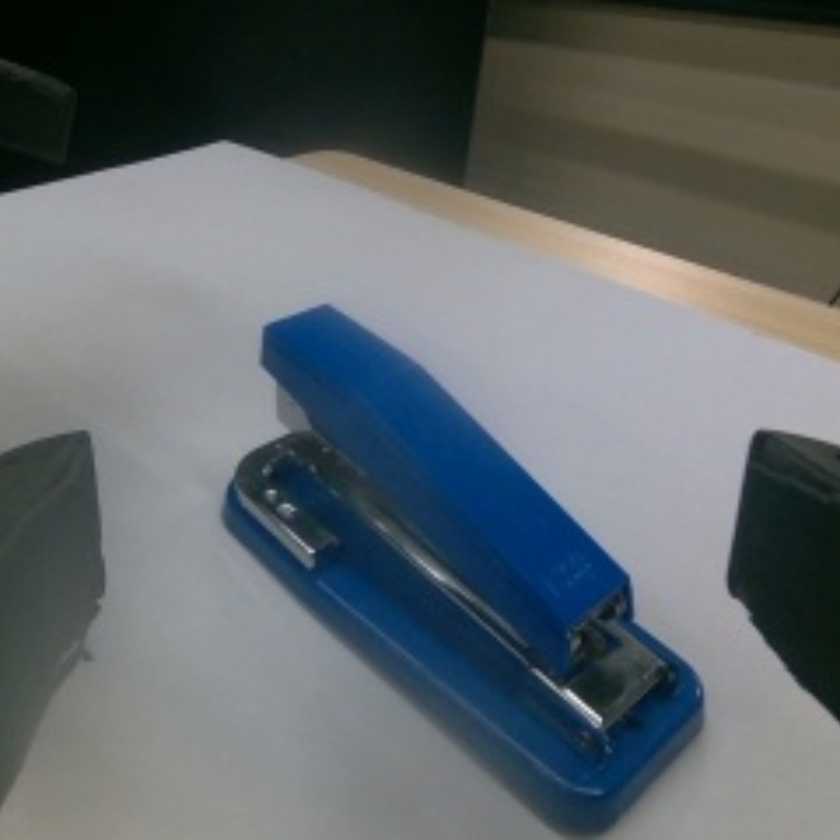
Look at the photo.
the blue stapler end-to-end length ... 12.8 centimeters
the blue stapler z-depth ... 19.1 centimeters
the blue stapler_width ... 5.9 centimeters
